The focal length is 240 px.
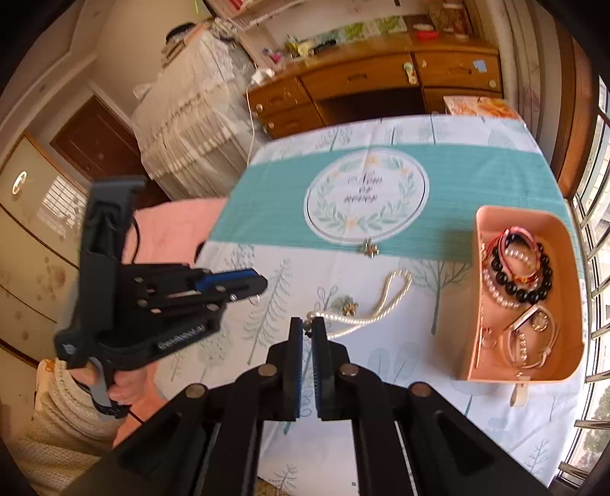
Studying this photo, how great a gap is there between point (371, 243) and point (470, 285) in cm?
13.4

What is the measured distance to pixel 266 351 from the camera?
286 mm

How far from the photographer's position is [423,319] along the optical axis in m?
0.22

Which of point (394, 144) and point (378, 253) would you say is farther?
point (394, 144)

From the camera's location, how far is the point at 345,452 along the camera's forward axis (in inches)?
7.19

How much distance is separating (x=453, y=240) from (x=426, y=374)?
15.8 cm

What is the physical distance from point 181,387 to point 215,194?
1.65 meters

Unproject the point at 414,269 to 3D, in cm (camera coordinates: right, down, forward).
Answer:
(12.5, 0.8, 24.9)

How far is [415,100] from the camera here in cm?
70.0

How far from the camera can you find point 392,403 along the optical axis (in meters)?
0.06

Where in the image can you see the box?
(476,298)

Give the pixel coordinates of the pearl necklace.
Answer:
(385, 303)

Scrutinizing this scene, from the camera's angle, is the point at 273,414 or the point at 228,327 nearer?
the point at 273,414

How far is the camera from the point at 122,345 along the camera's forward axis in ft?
0.30

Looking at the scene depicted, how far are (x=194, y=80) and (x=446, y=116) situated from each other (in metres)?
1.37

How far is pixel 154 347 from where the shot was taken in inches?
4.27

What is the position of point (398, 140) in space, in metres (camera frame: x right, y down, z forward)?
(0.172, -0.227, 0.363)

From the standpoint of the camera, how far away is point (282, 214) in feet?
1.32

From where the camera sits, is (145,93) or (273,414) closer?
(273,414)
